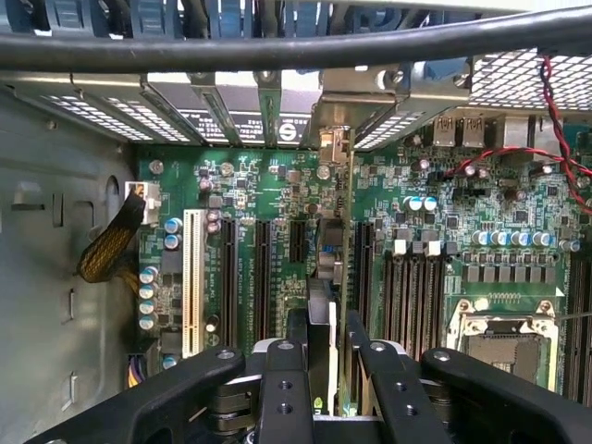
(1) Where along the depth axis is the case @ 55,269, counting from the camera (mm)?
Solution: 151mm
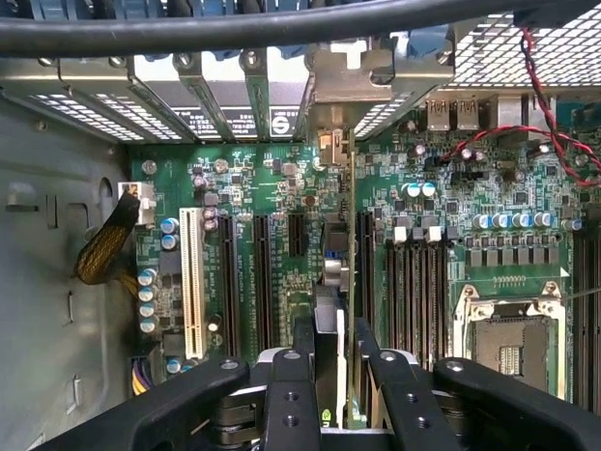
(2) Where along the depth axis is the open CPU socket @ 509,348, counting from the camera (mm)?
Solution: 240mm
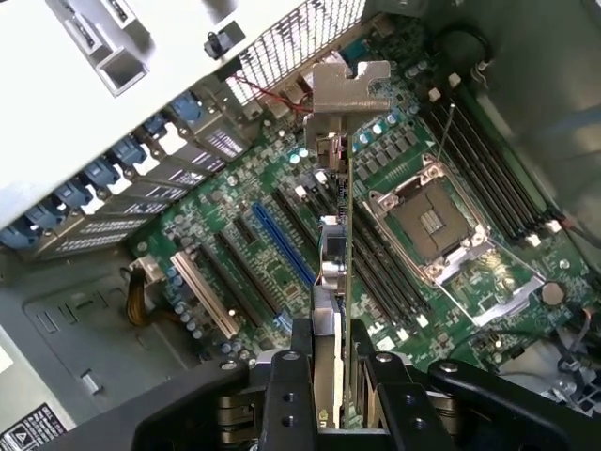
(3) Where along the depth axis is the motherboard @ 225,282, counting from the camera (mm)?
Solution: 321mm
